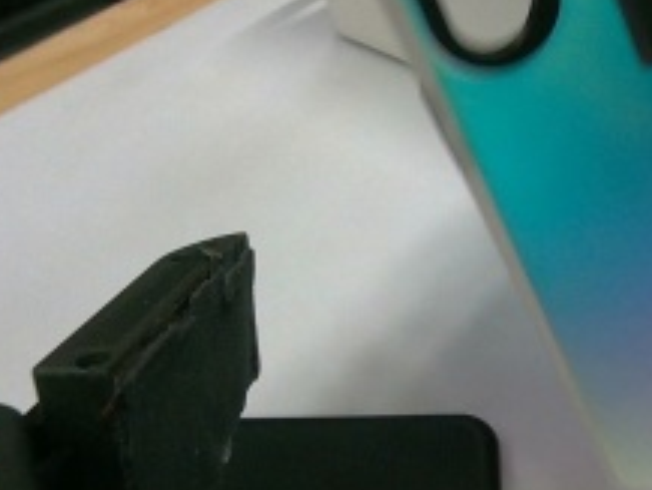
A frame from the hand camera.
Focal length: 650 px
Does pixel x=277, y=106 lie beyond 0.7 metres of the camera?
no
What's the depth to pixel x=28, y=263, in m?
It's 0.320 metres away.
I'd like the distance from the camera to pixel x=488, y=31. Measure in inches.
12.0 inches or so.
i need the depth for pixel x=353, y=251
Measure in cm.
Around 28.9 centimetres.
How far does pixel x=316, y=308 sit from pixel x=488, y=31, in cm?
Looks like 15.5 centimetres.
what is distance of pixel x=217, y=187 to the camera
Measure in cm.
Depth: 33.3 centimetres.
